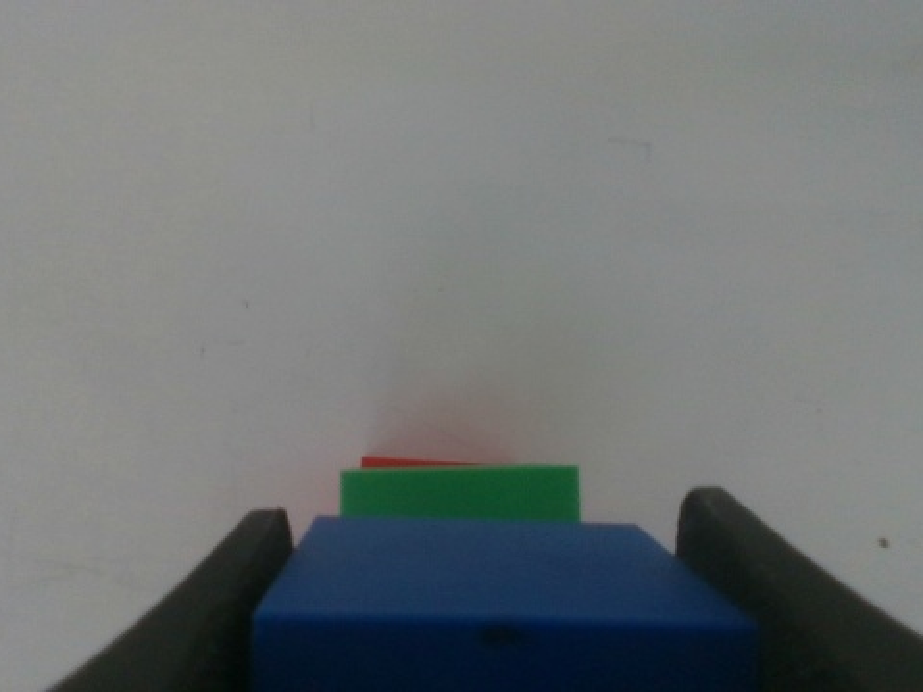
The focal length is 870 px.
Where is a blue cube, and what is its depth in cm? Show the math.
Location: (416, 604)
Edges: (260, 604), (729, 604)
Span in the image = 729 − 260 = 469 px
Real span ≈ 5.4 cm
Distance = focal length × real span ÷ span in the image = 870 × 5.4 ÷ 469 = 10.0 cm
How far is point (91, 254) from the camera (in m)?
0.283
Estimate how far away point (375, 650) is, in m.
0.102
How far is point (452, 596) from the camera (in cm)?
11.4
